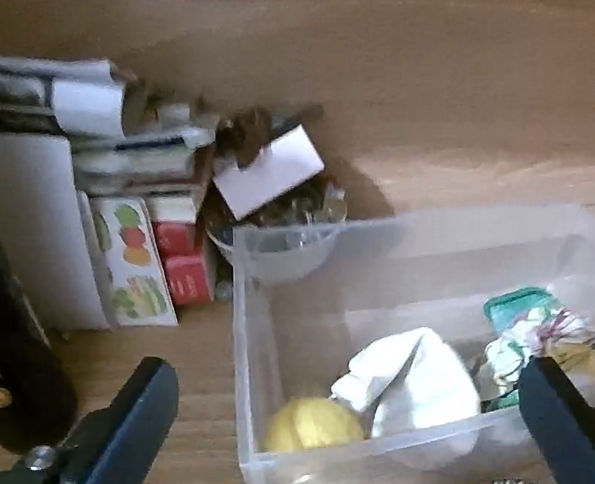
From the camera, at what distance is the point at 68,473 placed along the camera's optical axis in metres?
0.07

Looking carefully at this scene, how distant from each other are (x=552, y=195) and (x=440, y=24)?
22.1 cm

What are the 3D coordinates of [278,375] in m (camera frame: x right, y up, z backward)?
(-0.013, -0.083, -0.279)

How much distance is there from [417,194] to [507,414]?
273 millimetres

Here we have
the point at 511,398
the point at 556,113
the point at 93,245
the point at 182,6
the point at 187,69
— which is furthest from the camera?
the point at 556,113

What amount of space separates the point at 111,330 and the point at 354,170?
0.24 meters

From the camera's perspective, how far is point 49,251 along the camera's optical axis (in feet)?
0.85

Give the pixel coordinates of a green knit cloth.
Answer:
(514, 304)

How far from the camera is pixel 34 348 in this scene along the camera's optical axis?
0.722 feet

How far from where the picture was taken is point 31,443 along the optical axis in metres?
0.22

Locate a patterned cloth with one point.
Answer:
[544,345]

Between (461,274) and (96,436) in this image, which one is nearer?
(96,436)

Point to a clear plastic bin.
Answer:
[249, 353]

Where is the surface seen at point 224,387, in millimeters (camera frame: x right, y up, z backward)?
(-47, -91, -278)

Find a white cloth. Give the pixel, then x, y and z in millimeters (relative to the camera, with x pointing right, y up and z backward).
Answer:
[417,387], at (56, -69, -205)

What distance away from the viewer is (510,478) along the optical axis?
207mm

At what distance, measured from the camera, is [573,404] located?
0.256 feet

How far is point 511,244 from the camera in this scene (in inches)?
12.25

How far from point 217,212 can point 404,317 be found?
0.504 ft

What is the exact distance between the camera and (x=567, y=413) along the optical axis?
7.6 centimetres

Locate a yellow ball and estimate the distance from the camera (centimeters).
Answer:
(312, 426), 19.4 centimeters

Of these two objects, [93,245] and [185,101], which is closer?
[93,245]
